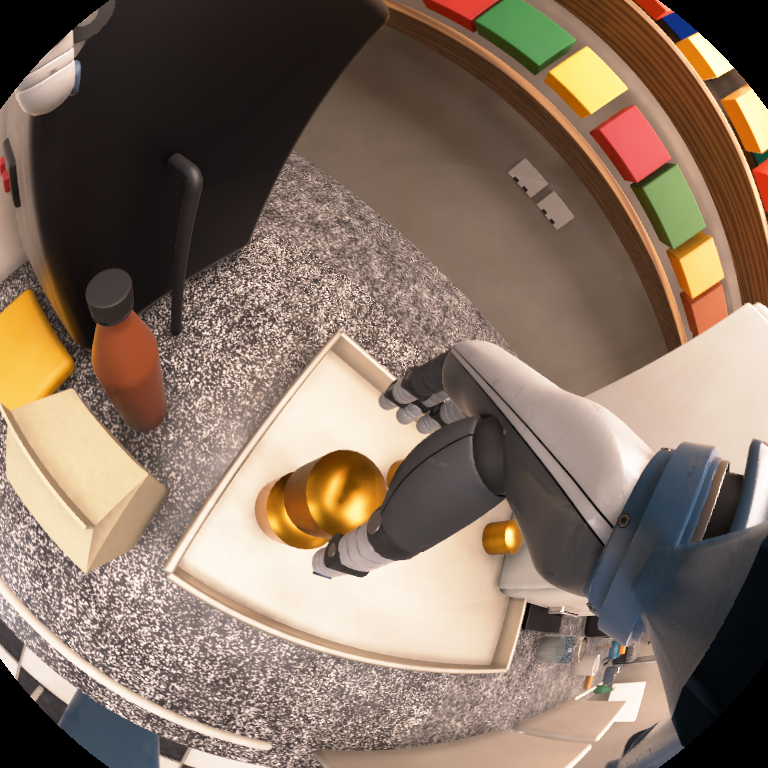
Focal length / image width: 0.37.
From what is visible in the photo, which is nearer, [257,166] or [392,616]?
[257,166]

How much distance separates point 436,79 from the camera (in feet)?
2.48

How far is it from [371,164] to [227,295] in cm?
128.9

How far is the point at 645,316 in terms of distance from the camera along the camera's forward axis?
1.11 meters

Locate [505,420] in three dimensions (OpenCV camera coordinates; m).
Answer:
(0.043, 0.013, 0.095)

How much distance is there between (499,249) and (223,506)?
1529mm

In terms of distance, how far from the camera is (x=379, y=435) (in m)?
0.45

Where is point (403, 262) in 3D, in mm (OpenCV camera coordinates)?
(57, -353, 776)

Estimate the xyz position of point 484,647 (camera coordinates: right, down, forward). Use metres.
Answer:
(0.201, 0.527, 0.370)

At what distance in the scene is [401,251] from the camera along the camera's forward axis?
2.629 feet

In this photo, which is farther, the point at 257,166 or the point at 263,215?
the point at 263,215

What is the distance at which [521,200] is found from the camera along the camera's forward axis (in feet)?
3.48

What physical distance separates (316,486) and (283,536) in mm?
90

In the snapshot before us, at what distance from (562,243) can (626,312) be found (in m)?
0.56

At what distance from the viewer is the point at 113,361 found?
140 millimetres

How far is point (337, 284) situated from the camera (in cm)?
56.5

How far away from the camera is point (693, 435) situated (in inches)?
11.29

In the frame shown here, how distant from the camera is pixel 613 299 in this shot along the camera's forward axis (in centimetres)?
116.2

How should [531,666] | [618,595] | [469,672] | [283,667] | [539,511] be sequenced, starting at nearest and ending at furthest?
[618,595]
[539,511]
[283,667]
[469,672]
[531,666]

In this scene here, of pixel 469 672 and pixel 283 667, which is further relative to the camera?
pixel 469 672

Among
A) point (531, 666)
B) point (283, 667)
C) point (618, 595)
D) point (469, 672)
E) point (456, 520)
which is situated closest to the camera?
point (618, 595)

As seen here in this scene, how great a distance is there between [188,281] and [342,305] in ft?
0.97

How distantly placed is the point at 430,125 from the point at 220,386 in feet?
4.75
